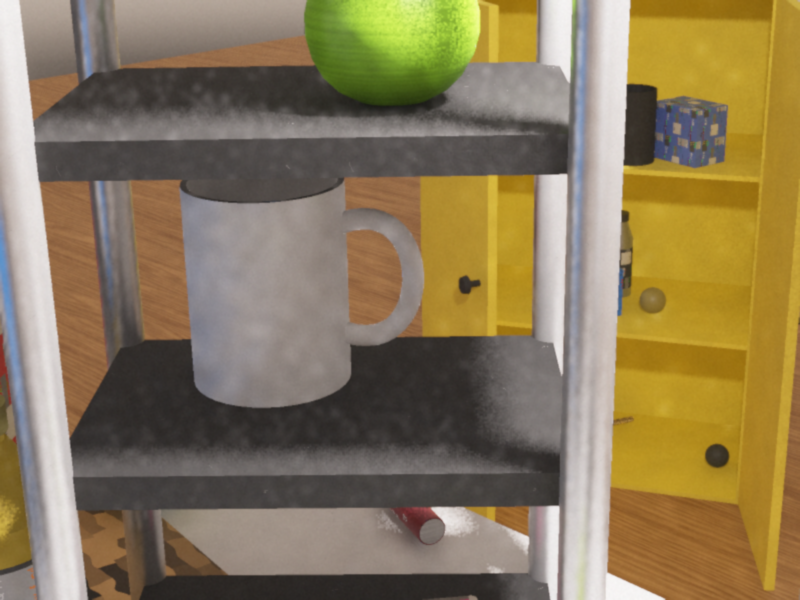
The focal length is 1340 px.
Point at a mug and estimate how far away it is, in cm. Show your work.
Location: (280, 287)
Endpoints: (188, 296), (423, 278)
Size in the image = √((423 − 188)² + (296 − 278)²) = 236 px
True size ≈ 10.8 cm
Depth = focal length × true size / size in the image = 1340 × 10.8 / 236 = 61.3 cm
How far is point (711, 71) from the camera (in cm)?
217.8
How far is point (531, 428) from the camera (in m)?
0.587
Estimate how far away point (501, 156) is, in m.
0.502
